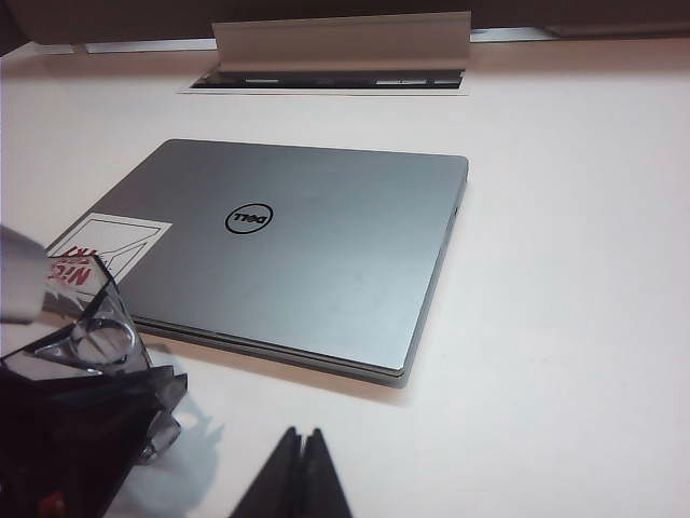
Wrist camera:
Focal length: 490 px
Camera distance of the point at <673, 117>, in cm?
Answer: 46.1 cm
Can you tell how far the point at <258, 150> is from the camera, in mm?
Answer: 486 mm
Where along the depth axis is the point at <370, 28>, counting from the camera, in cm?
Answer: 64.3 cm
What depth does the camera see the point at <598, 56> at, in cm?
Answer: 57.7 cm
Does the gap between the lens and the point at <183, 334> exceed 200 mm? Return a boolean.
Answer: True
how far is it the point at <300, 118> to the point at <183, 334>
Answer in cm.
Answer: 32.6 cm
